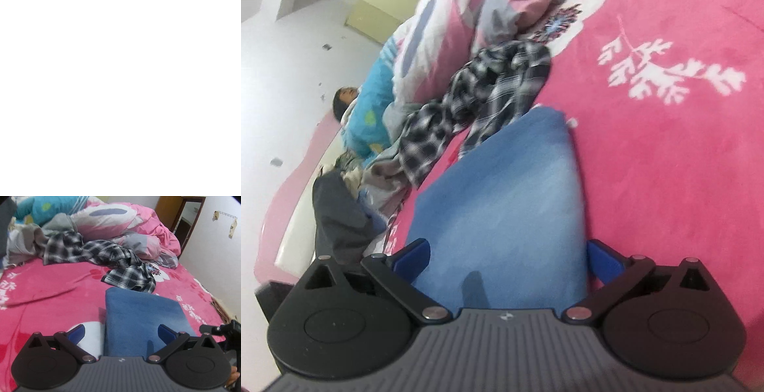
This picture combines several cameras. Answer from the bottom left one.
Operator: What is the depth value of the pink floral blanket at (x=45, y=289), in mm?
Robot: Depth: 229 mm.
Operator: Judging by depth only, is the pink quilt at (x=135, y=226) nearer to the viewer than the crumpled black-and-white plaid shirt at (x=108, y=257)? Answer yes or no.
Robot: No
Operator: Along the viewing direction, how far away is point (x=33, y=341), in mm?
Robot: That's 69 mm.
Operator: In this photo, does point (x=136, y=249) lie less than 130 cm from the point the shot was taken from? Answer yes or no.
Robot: Yes
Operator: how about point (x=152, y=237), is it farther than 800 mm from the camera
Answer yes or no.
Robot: No
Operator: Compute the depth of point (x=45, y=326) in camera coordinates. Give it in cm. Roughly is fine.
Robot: Estimated at 17 cm.
